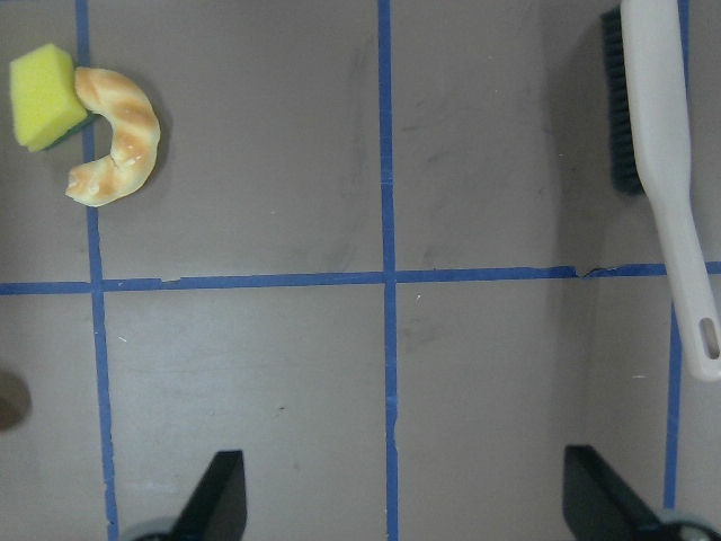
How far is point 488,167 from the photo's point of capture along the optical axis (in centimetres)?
42.4

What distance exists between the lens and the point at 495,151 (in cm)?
42.3

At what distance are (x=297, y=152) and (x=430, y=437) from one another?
0.868 feet

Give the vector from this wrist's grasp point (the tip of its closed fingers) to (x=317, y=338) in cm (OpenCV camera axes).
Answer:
(-5.3, 0.0, 27.9)

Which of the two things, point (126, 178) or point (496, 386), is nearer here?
point (126, 178)

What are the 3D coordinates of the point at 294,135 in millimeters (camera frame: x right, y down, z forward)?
(-59, -106, 423)

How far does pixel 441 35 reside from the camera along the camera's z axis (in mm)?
415

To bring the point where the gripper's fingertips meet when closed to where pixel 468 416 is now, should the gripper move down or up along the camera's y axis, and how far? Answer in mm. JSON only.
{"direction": "down", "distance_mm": 67}

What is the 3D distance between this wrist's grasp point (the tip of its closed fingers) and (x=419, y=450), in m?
0.306

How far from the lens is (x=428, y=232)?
0.429 metres

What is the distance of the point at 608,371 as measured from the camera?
439 mm

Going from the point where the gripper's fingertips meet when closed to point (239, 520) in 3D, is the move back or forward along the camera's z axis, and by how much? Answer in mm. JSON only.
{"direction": "back", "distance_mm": 21}

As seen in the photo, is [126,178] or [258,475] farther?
[258,475]

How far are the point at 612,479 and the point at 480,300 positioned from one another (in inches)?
12.32

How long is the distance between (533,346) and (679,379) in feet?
0.420

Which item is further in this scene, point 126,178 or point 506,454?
point 506,454

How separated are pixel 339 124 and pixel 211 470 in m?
0.335

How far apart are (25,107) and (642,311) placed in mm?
516

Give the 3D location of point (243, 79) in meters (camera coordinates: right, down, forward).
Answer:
(-0.099, -0.151, 0.419)

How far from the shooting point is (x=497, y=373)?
440 mm

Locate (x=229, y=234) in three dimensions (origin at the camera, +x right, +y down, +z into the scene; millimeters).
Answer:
(-114, -26, 431)

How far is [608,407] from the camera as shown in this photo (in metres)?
0.442

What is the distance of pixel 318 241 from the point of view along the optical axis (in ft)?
1.413

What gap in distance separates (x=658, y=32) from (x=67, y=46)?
45.1 centimetres

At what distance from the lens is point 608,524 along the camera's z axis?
0.119 m
